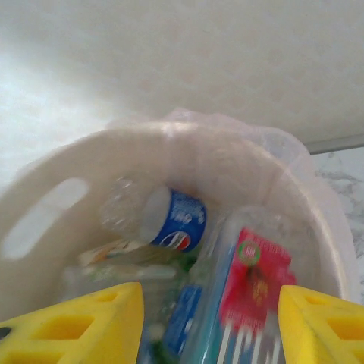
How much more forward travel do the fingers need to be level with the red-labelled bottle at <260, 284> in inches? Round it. 2
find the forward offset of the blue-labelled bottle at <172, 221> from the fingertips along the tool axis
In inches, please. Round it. 6
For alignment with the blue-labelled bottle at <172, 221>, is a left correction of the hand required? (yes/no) Yes.
